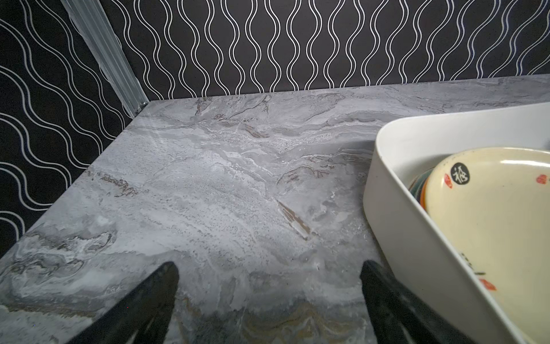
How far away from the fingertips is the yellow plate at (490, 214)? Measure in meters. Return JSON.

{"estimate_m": 0.211}

